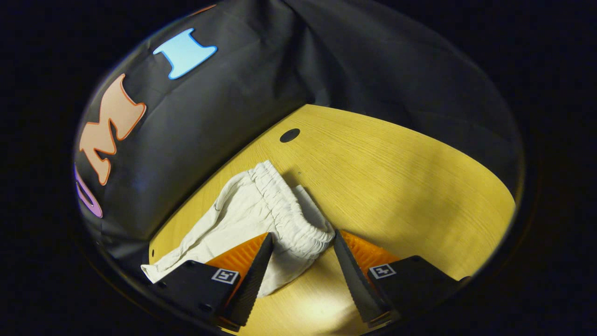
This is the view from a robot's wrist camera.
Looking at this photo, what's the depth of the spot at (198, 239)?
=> 20.8 cm
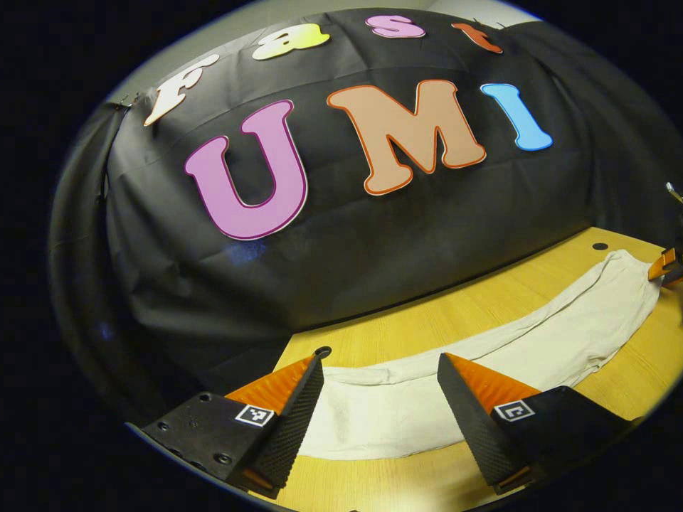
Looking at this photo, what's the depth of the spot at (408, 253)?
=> 51.5 cm
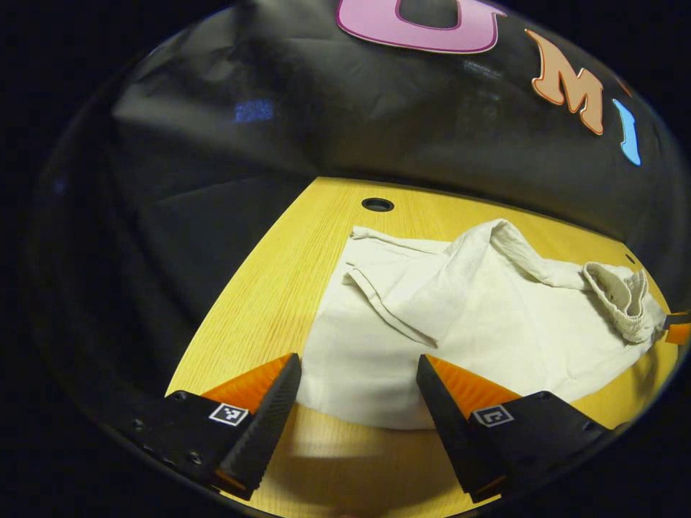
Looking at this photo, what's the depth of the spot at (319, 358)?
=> 14.7 cm
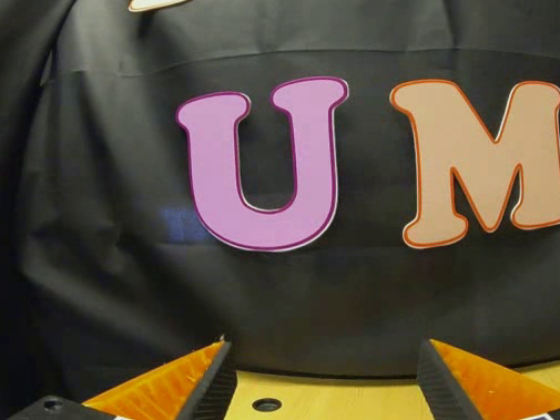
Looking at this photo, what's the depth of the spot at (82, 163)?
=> 62.4 cm
